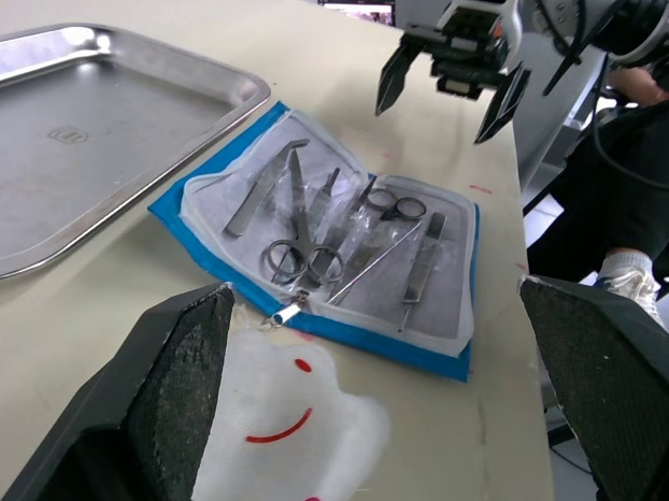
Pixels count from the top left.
distance from camera to the surface at 31,246 (millimeters): 220
range the surface at 31,246 to the surface at 265,216 (millimeters): 125
the surface at 557,14 depth estimate (millimeters): 324
the surface at 243,488 depth (from camera) (millimeters): 151
the surface at 137,256 vs the surface at 342,397 farther: surface at 137,256
viewer distance to the surface at 265,216 (millimeters): 260
the surface at 564,381 distance from lens (millimeters): 84
